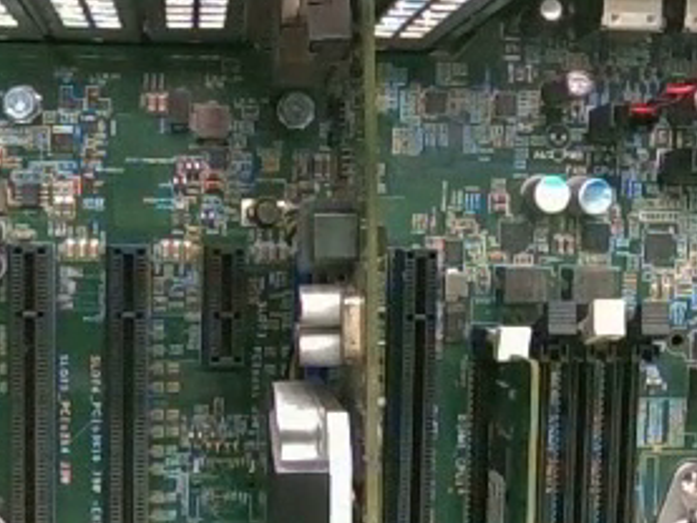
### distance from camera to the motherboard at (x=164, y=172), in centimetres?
roughly 21.3 cm

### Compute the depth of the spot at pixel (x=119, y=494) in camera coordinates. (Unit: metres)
roughly 0.212 m

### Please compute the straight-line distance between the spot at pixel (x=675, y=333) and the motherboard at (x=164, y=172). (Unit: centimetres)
roughly 12.0 cm

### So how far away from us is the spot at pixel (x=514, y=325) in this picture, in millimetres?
roughly 225 mm

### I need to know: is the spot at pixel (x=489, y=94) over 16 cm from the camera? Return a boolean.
true

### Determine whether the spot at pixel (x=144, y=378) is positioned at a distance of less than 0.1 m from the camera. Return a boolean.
false

